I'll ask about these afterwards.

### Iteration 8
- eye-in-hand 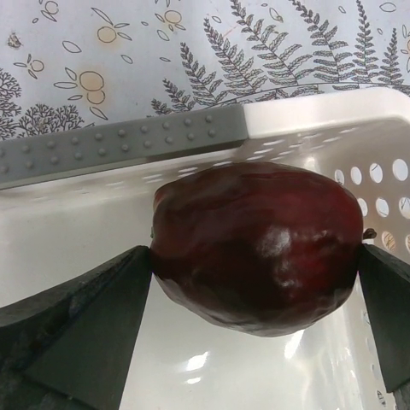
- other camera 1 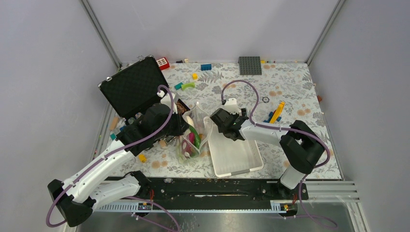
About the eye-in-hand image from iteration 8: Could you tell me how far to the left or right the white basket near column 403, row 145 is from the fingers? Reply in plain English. 54 mm right.

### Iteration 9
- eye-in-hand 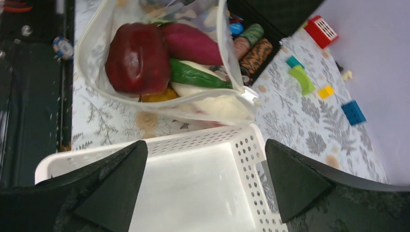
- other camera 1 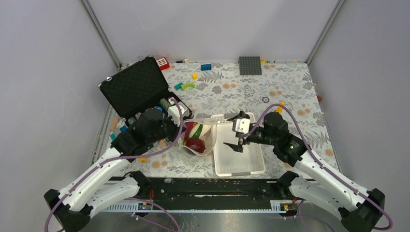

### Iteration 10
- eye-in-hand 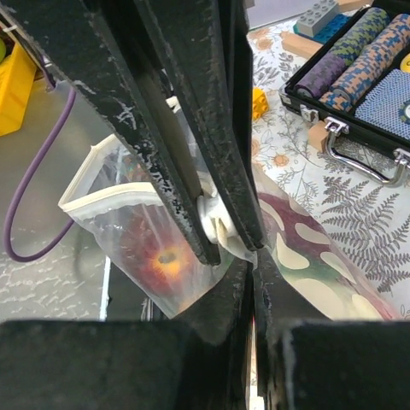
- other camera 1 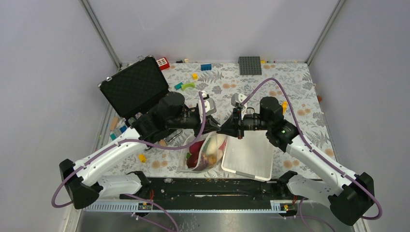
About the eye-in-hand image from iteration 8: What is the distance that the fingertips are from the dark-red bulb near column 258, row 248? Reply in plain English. That's about 28 mm.
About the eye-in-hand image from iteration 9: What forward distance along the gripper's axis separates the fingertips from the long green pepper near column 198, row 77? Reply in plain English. 123 mm in the pointing direction.
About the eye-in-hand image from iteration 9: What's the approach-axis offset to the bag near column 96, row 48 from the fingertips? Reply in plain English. 98 mm from the fingertips.
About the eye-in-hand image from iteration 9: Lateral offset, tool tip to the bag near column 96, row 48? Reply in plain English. 106 mm left to line up with the bag near column 96, row 48.
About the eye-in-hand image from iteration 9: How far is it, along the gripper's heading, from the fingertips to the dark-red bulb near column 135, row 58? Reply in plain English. Around 101 mm forward.
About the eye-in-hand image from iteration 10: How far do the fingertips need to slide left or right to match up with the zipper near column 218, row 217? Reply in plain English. Just about 10 mm left.
